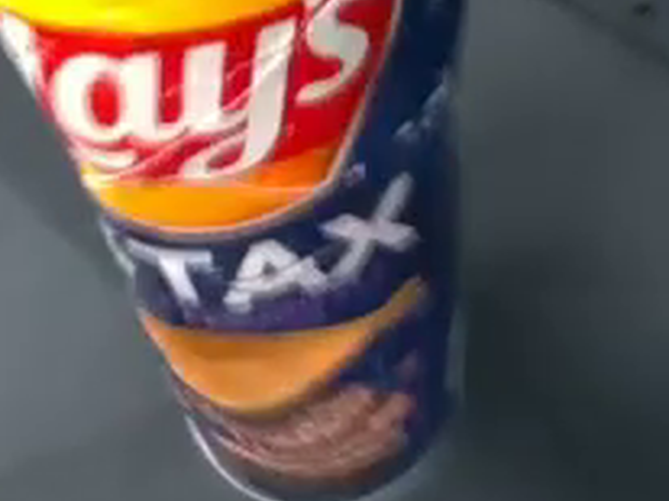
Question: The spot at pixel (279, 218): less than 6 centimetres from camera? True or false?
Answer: False.

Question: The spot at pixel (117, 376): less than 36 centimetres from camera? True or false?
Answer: True.

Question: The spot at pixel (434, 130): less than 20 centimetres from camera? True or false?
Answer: True.

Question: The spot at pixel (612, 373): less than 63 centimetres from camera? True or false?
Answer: True.

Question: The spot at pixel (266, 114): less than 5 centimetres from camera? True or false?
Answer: False.

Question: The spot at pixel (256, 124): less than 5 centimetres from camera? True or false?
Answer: False.

